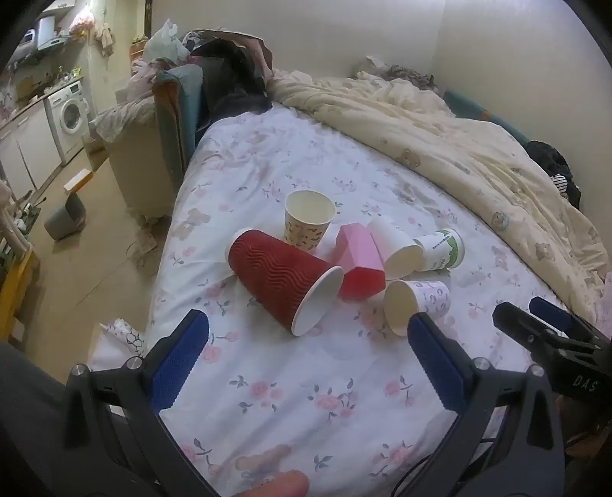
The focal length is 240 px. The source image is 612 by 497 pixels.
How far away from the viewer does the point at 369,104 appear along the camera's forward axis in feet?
2.340

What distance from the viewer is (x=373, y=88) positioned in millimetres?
1023

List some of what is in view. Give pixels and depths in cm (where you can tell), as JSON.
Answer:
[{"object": "red ribbed cup", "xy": [282, 278], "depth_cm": 22.1}, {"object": "floral bedsheet", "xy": [298, 389], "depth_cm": 20.6}, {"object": "patterned cup", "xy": [306, 222], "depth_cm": 28.5}, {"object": "white cup", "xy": [397, 245], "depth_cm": 29.1}, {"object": "cream quilt", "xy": [458, 145]}, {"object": "grey bin", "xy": [65, 218]}]

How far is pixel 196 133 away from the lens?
487mm

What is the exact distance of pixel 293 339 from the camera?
9.73 inches

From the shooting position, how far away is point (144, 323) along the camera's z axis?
669mm

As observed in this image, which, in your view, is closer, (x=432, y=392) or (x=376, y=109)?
(x=432, y=392)

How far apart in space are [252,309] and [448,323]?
27.1 cm

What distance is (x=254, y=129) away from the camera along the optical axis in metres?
0.570

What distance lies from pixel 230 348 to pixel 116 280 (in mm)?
888

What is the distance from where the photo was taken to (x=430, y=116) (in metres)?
0.816

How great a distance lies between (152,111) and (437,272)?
82.0 centimetres

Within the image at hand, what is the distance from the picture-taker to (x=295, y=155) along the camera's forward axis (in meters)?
0.511

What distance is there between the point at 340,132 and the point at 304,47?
1.062m

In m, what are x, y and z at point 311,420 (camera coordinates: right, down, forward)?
(0.004, 0.168, 0.182)

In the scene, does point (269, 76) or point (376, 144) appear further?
point (269, 76)

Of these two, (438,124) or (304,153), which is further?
(438,124)

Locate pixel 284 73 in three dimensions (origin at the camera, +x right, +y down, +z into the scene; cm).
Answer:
(-11.1, -81.5, 89.4)
